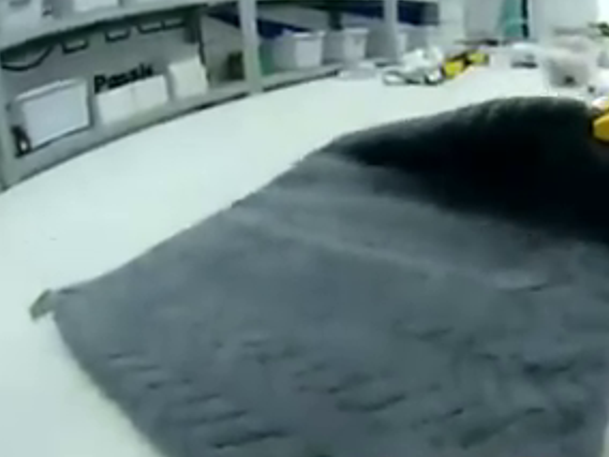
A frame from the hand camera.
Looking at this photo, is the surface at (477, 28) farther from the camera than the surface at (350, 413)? Yes.
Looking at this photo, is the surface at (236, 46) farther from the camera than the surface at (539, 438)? Yes.
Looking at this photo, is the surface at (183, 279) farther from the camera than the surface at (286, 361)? Yes.
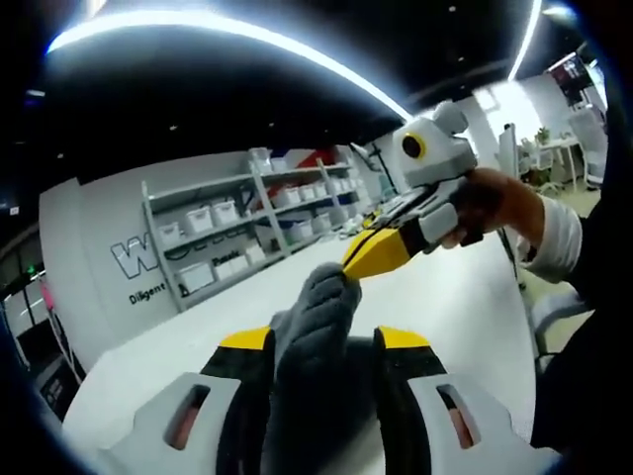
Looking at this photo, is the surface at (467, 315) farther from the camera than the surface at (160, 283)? No.
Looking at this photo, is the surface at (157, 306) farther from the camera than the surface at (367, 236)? Yes.
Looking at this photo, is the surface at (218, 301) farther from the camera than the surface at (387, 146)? No.
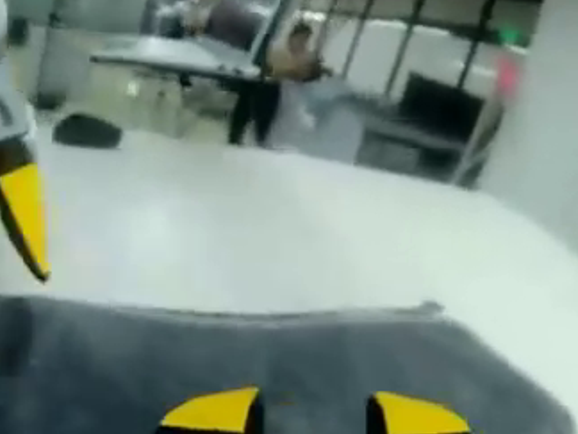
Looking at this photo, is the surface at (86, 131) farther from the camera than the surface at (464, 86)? No.
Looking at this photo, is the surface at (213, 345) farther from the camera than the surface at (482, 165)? No.
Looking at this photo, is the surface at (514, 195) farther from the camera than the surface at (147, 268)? Yes.
